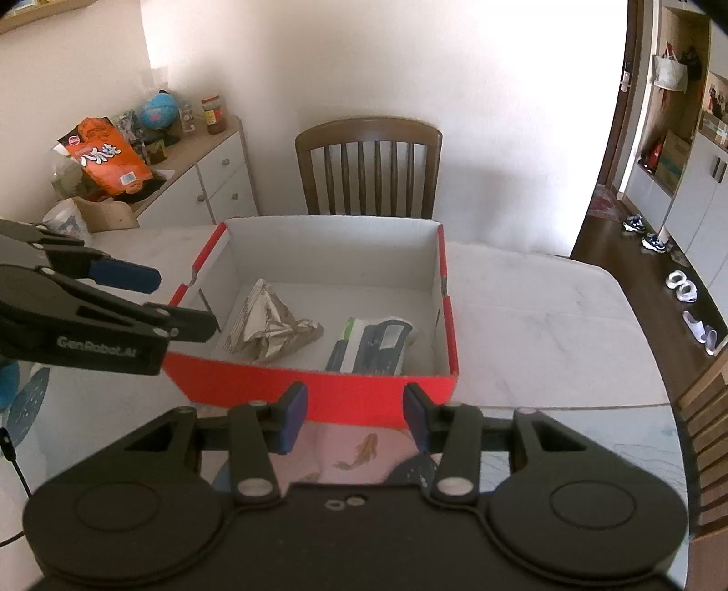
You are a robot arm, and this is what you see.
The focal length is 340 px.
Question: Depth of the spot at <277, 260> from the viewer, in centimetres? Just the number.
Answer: 44.3

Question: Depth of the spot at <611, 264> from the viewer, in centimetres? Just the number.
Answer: 166.9

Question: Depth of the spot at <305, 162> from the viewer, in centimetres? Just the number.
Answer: 97.0

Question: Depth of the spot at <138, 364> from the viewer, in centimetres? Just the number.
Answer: 11.1

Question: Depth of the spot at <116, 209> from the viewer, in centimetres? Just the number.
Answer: 60.2

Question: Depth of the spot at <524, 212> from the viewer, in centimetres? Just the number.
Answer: 110.8

